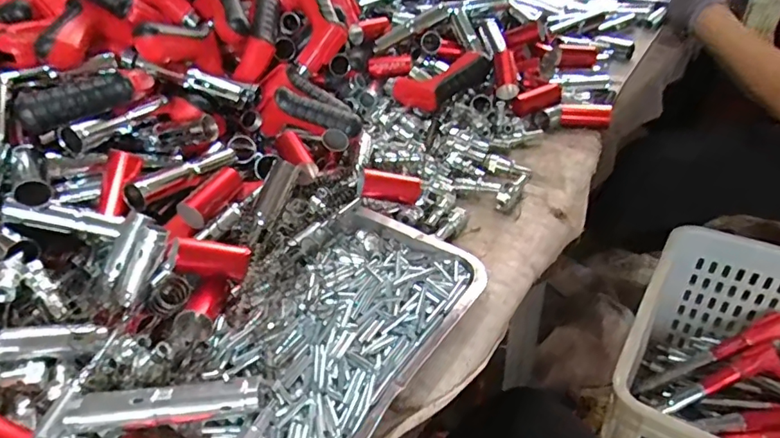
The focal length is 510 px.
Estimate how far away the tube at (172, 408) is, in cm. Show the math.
Endpoints: (64, 414), (258, 396)
Physical size: about 13.6 cm
Size in the image = sqrt((258 - 64)^2 + (414 - 396)^2) = 195 px
Distance = focal length * physical size / size in the image = 510 * 13.6 / 195 = 35.6 cm
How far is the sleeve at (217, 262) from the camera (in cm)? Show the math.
Endpoints: (176, 254), (248, 264)
Physical size: about 6.2 cm
Size in the image = sqrt((248 - 176)^2 + (264 - 254)^2) = 73 px
Distance = focal length * physical size / size in the image = 510 * 6.2 / 73 = 43.3 cm
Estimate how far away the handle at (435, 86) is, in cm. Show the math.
Endpoints: (395, 100), (491, 63)
Physical size: about 14.2 cm
Size in the image = sqrt((491 - 395)^2 + (100 - 63)^2) = 103 px
Distance = focal length * physical size / size in the image = 510 * 14.2 / 103 = 70.3 cm
